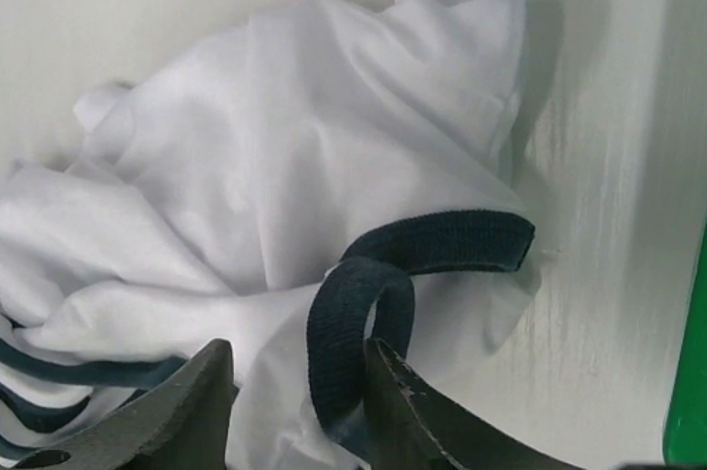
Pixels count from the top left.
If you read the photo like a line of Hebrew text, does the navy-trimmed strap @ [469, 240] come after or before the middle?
before

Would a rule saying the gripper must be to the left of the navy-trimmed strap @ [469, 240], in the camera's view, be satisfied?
yes

